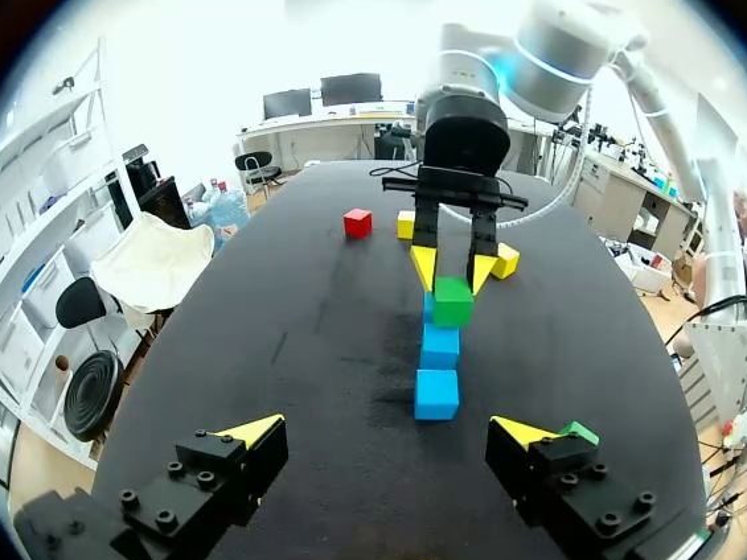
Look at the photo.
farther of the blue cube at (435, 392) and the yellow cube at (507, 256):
yellow cube
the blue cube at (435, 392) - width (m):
0.03
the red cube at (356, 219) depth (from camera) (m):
0.37
